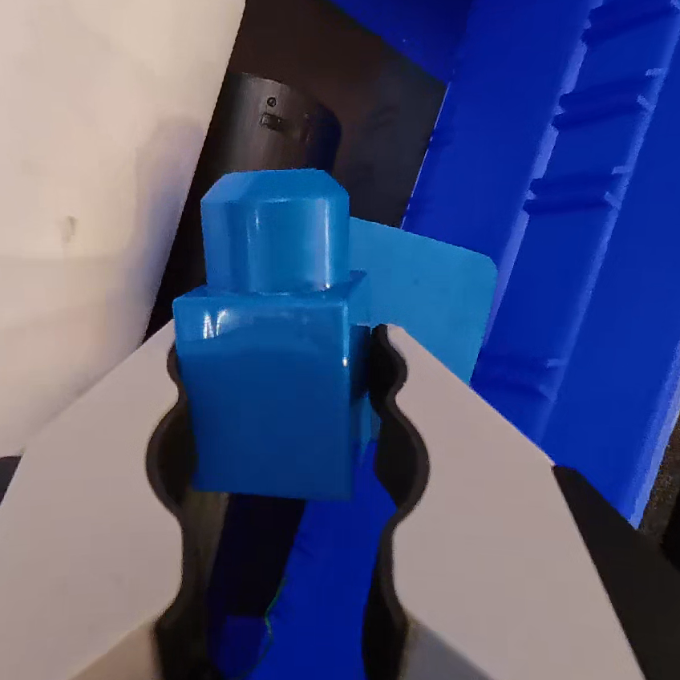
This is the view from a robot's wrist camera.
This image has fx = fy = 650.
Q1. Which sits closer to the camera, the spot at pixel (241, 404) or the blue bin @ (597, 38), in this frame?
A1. The spot at pixel (241, 404)

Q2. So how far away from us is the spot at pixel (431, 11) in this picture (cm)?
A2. 21.9 cm

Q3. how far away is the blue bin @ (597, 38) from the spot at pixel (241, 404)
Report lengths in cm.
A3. 13.6 cm

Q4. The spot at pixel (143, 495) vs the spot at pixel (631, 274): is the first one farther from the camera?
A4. No

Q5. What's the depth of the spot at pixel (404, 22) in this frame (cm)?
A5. 21.5 cm

